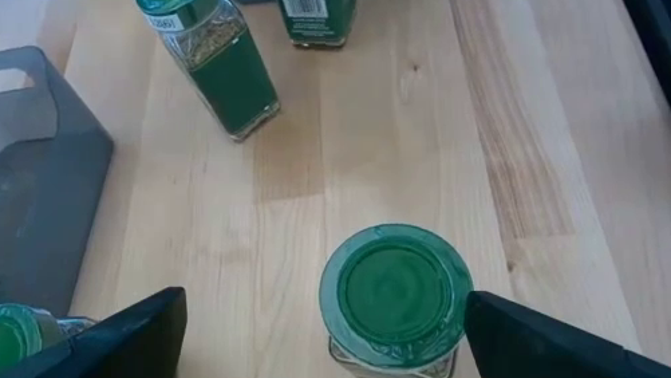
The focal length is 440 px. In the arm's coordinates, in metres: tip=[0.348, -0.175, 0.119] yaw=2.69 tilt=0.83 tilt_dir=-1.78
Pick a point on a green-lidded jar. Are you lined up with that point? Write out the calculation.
Green-lidded jar: pixel (395, 292)
Spot straight below the gripper: (327, 330)
Offset right in the picture ~ 0.021 m
Offset up in the picture ~ 0.009 m
Picture right, in the arm's axes = (cos(yaw), sin(yaw)) = (cos(2.69), sin(2.69)) = (-0.900, 0.436)
Picture up, in the arm's axes = (-sin(yaw), cos(yaw)) = (-0.436, -0.900)
Move = offset right * picture right + offset up * picture up = 0.021 * (-0.900, 0.436) + 0.009 * (-0.436, -0.900) = (-0.023, 0.001) m
Goal = tip + move = (0.348, -0.175) + (-0.023, 0.001) = (0.325, -0.174) m
Distance to move = sqrt((-0.023)**2 + 0.001**2) = 0.023 m
Lined up (within 0.02 m)? 0.023 >= 0.02, so no
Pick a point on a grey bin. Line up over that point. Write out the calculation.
Grey bin: pixel (19, 192)
Spot straight below the gripper: (327, 330)
Offset right in the picture ~ -0.250 m
Offset up in the picture ~ 0.147 m
Picture right, in the arm's axes = (cos(yaw), sin(yaw)) = (cos(2.69), sin(2.69)) = (-0.900, 0.436)
Picture up, in the arm's axes = (-sin(yaw), cos(yaw)) = (-0.436, -0.900)
Move = offset right * picture right + offset up * picture up = -0.250 * (-0.900, 0.436) + 0.147 * (-0.436, -0.900) = (0.161, -0.241) m
Goal = tip + move = (0.348, -0.175) + (0.161, -0.241) = (0.509, -0.416) m
Distance to move = sqrt(0.161**2 + (-0.241)**2) = 0.290 m
Lined up before moving (within 0.02 m)? 0.290 >= 0.02, so no
